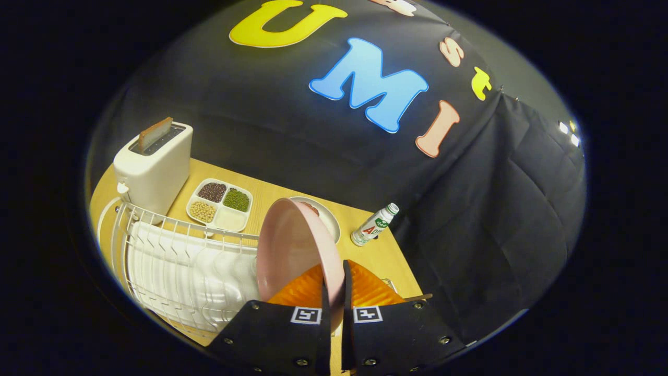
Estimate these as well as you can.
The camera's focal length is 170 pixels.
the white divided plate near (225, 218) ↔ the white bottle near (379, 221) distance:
41.7 centimeters
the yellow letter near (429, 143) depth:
63.9 centimeters
